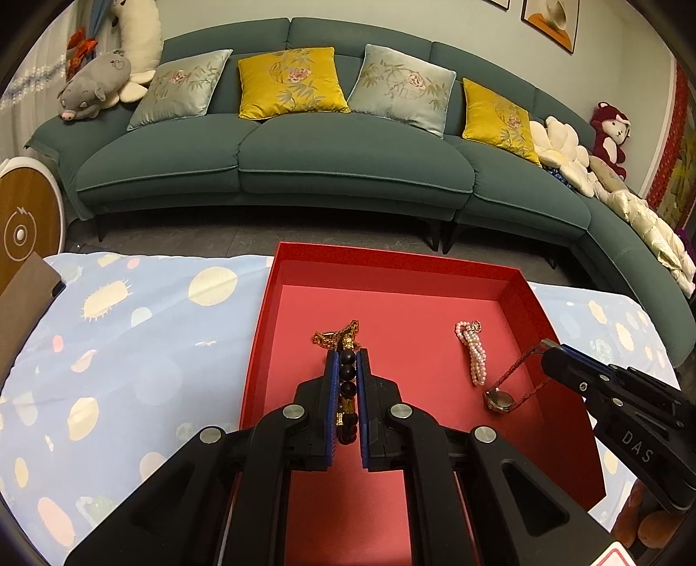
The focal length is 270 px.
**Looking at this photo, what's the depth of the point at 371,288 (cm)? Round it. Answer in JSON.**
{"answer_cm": 25}

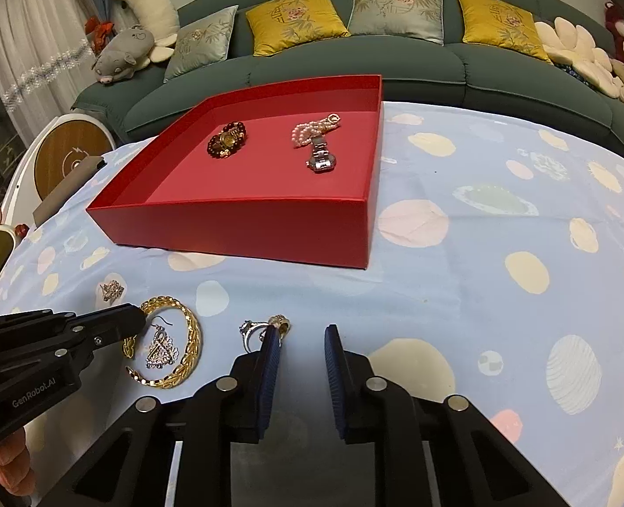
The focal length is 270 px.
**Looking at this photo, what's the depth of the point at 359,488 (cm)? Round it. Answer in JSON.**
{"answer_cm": 8}

